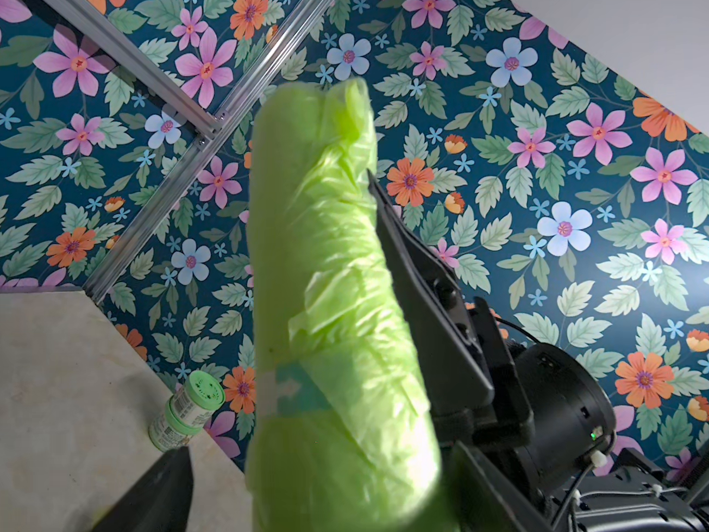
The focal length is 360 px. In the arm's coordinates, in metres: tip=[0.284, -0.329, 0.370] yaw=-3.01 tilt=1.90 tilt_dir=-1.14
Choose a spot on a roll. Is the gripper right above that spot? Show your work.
Roll: pixel (332, 298)
Spot straight below the gripper: below the image
Offset right in the image ≈ -0.026 m
Offset up in the image ≈ -0.002 m
Image right, in the arm's axes = (cos(yaw), sin(yaw)) = (cos(-3.01), sin(-3.01)) = (-0.991, -0.131)
Image up, in the arm's axes = (-sin(yaw), cos(yaw)) = (0.131, -0.991)
Move = offset right × image right + offset up × image up = -0.026 × (-0.991, -0.131) + (-0.002) × (0.131, -0.991) = (0.026, 0.005) m
New position = tip + move = (0.284, -0.329) + (0.026, 0.005) = (0.310, -0.324) m
Distance to move = √(0.026² + 0.005²) = 0.026 m
Lined up (within 0.02 m)? 0.026 ≥ 0.02, so no
